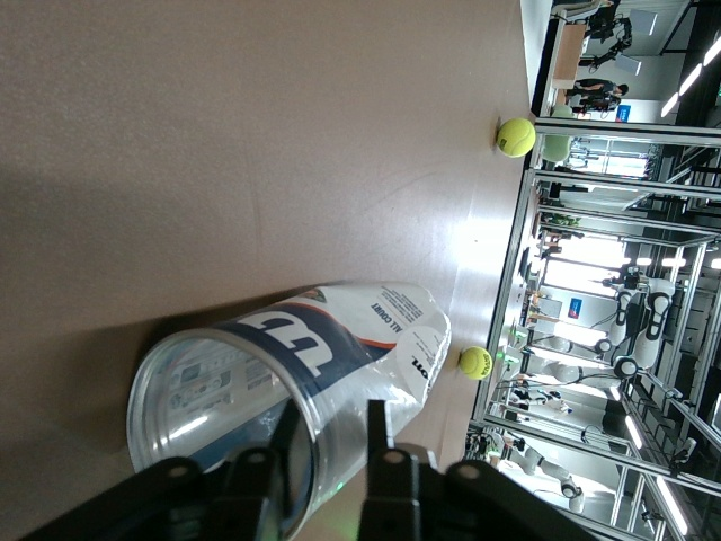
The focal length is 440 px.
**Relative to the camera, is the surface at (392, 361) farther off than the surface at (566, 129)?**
Nope

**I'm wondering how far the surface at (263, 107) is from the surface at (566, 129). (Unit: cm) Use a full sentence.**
distance from the surface at (566, 129) to the surface at (263, 107) is roughly 137.1 cm

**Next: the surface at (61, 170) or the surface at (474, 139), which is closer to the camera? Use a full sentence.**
Of the surface at (61, 170) and the surface at (474, 139), the shallower in depth is the surface at (61, 170).

